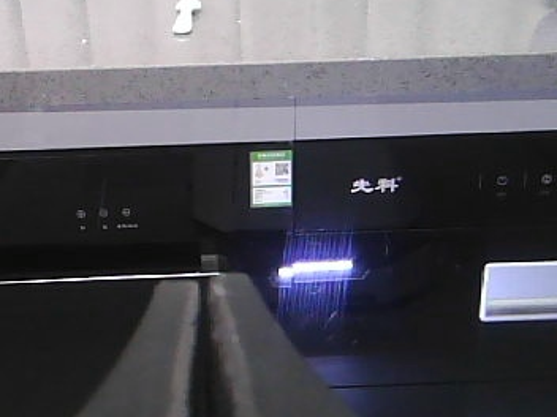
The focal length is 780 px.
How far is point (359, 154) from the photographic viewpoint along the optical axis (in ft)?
2.770

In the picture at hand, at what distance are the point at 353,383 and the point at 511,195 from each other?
28.7cm

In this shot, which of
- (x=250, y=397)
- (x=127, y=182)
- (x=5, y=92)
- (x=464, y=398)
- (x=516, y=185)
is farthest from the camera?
(x=464, y=398)

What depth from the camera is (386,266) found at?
2.982 ft

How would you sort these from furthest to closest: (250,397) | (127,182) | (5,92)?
(127,182), (5,92), (250,397)

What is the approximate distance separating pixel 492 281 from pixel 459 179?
13.7 cm

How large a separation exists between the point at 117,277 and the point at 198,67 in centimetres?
24.5

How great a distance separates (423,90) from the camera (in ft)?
2.650

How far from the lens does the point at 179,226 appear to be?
33.78 inches

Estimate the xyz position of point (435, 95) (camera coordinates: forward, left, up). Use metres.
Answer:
(0.813, -0.158, 0.115)

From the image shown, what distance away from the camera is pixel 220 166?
0.833 m

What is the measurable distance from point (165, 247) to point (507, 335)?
409 millimetres

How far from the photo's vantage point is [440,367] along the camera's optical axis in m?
0.977

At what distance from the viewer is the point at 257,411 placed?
8.5cm

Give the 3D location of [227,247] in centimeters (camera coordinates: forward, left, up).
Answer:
(87.5, 5.7, -4.3)

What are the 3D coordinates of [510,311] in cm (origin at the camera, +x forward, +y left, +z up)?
(95.2, -26.0, -11.5)

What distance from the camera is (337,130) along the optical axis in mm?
827

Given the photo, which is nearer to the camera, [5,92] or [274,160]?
[5,92]

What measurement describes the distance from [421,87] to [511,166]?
143 mm

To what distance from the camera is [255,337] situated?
0.330ft

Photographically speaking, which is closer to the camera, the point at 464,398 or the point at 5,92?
the point at 5,92

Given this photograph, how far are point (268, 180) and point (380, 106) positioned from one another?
0.460 ft

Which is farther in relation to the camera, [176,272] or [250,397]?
[176,272]
